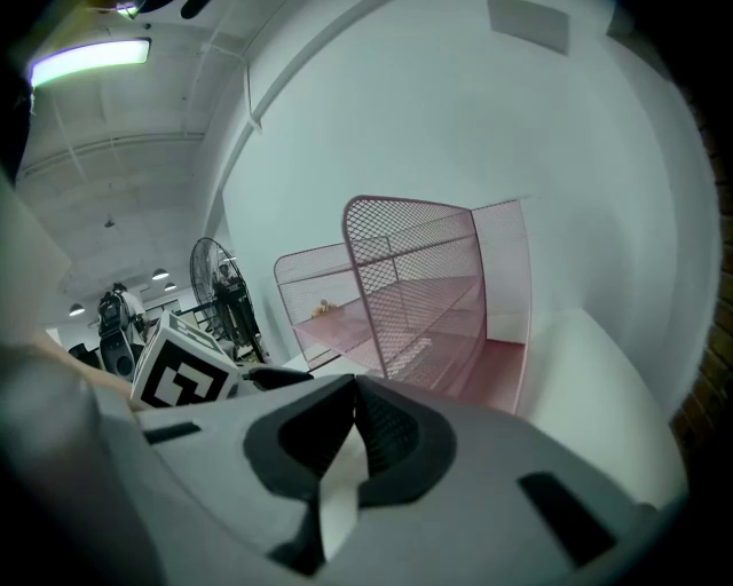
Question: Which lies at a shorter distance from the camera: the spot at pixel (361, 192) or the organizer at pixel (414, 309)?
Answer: organizer at pixel (414, 309)

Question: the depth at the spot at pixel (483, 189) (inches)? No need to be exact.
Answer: 14

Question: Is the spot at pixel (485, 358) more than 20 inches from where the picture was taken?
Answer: no

